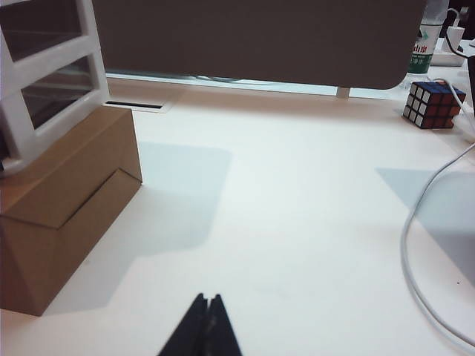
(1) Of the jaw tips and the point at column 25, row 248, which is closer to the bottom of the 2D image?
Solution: the jaw tips
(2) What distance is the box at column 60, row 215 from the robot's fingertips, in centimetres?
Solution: about 19.5 centimetres
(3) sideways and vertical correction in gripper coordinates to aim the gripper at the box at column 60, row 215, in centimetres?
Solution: left: 12.6 centimetres; down: 7.1 centimetres
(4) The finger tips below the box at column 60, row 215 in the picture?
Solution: yes
